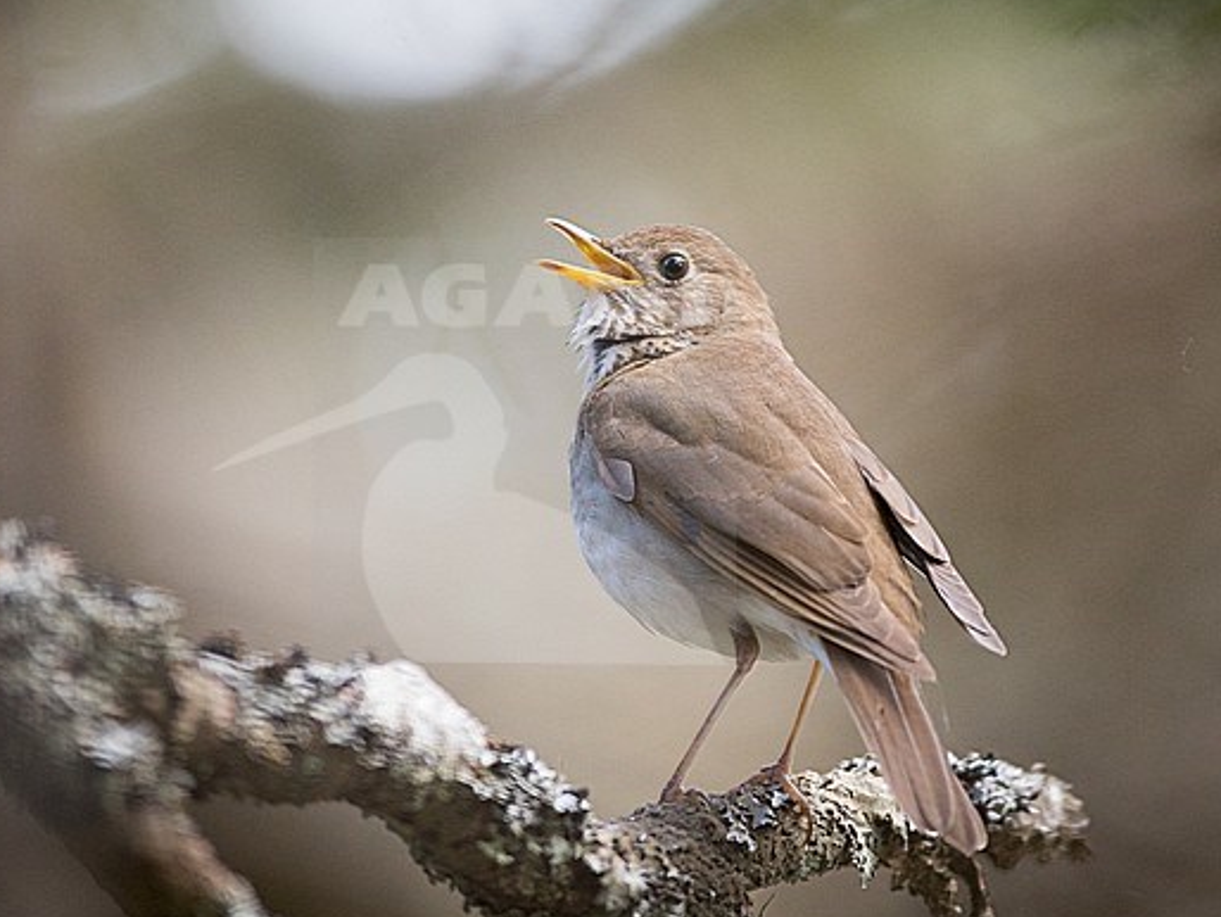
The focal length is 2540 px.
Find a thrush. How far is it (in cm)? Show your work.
Pixel: (751, 504)
Endpoints: (557, 219), (975, 846)
Apparent span = √((975 - 557)² + (846 - 219)²) = 754 px
Actual span ≈ 15.5 cm
Depth = focal length · actual span / apparent span = 2540 · 15.5 / 754 = 52.2 cm
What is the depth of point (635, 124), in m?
0.561
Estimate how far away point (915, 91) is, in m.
0.594
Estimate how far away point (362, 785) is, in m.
0.438
